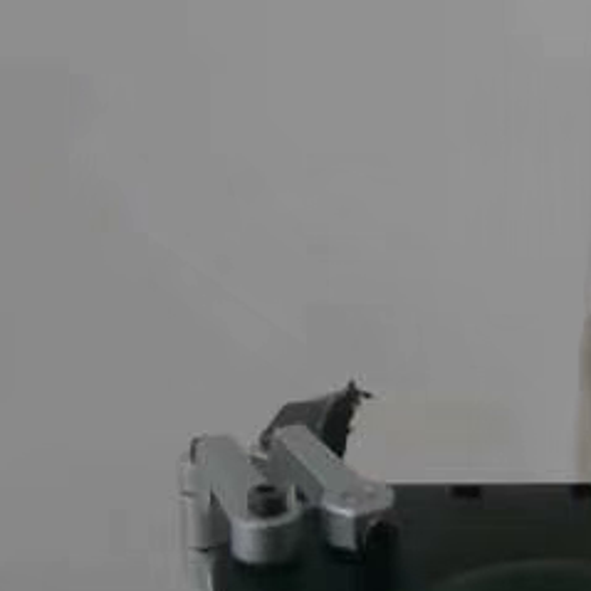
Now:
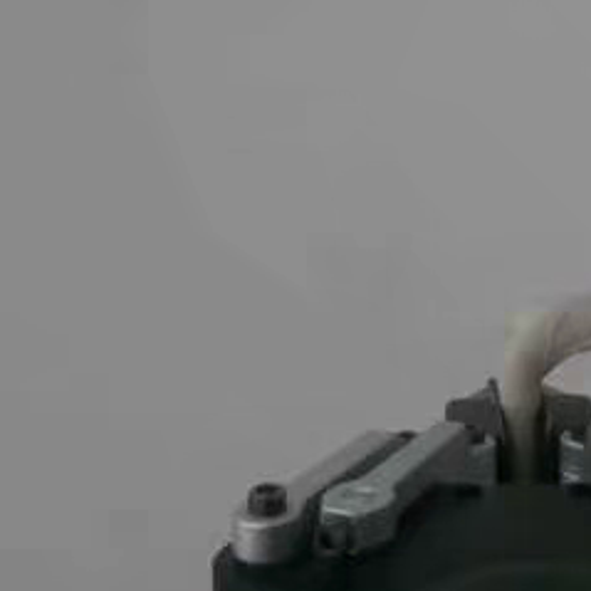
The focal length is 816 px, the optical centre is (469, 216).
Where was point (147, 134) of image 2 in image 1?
[95, 232]
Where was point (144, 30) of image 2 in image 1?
[92, 138]
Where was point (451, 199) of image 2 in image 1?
[379, 277]
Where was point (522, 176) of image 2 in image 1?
[443, 253]
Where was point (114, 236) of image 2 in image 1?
[66, 328]
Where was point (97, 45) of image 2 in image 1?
[48, 153]
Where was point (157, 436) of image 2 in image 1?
[109, 518]
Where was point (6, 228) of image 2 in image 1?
out of view
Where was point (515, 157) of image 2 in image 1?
[435, 236]
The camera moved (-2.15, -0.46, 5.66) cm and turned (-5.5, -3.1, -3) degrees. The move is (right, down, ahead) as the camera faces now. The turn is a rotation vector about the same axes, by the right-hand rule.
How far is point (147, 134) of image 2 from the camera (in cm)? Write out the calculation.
Same point in image 1: (95, 232)
Lens distortion: small
With the camera's turn undone = (95, 232) rotated by (5.5, 3.1, 3) degrees = (148, 136)
Parallax in y = 136 − 134 = 2 px, too small to triangulate
Depth ≈ 52.5 cm
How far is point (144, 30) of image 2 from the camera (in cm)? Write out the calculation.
Same point in image 1: (92, 138)
Lens distortion: small
With the camera's turn undone = (92, 138) rotated by (5.5, 3.1, 3) degrees = (146, 42)
Parallax in y = 42 − 30 = 12 px
Pixels from centre = 42 − 216 = -174 px
Depth = (focal length × move down − pixels from centre × move ahead) / parallax = (816 × (-0.46) − (-174) × 5.66) / 12 = (-375.36 − (-984.84)) / 12 = 609.48 / 12 = 50.8 cm
